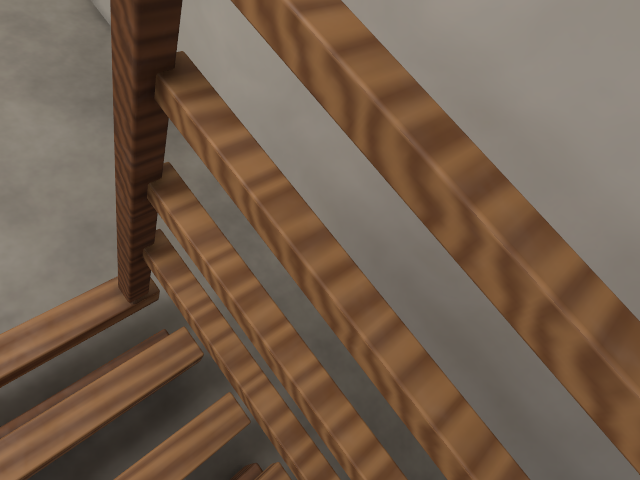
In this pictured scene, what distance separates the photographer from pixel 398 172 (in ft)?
1.174

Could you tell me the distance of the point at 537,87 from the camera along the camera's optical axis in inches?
31.65

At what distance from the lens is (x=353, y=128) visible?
0.372 metres

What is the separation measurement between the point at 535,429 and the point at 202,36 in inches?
61.11

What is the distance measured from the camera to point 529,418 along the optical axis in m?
1.174

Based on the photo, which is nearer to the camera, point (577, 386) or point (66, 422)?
point (577, 386)

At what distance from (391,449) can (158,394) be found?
77.4 cm

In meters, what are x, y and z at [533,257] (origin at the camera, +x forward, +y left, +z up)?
(0.320, -0.154, -0.013)

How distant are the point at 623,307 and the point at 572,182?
1.912ft

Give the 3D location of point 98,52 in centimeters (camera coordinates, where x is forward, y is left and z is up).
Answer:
(184.0, 91.9, 77.8)

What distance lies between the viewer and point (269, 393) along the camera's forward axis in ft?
3.051

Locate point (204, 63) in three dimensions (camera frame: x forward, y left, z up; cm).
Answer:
(154.0, 40.1, 61.2)

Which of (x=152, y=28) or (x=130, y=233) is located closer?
(x=152, y=28)

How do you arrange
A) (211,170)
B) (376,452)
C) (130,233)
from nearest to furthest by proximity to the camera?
(211,170) → (376,452) → (130,233)

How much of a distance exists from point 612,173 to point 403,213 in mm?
496

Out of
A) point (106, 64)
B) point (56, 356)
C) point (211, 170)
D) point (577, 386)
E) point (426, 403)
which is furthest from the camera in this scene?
point (106, 64)

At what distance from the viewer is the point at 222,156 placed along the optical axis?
55.5 cm

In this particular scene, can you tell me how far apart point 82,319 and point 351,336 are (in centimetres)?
90.9

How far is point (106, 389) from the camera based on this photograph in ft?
3.578

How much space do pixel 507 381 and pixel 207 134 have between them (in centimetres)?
101.9

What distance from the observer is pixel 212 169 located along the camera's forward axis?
1.918 ft

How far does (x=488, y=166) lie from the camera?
35.3 centimetres

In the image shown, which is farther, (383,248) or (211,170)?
(383,248)
